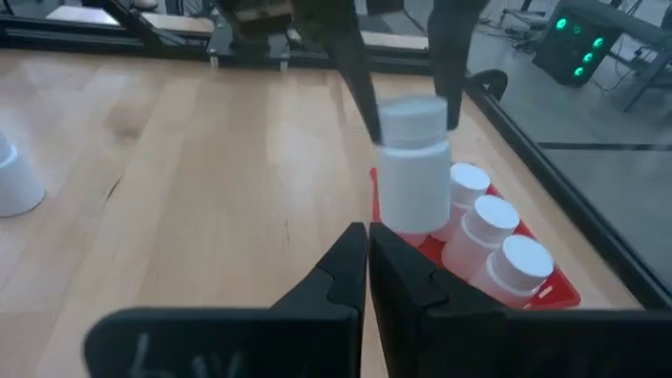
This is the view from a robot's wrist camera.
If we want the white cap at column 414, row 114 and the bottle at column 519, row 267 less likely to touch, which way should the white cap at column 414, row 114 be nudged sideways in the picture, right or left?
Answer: left
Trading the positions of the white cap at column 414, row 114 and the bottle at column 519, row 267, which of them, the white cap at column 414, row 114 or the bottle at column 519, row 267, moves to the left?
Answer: the bottle
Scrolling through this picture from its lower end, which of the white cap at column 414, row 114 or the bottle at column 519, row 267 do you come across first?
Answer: the bottle
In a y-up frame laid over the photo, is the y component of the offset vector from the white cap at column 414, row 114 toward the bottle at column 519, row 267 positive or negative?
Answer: negative
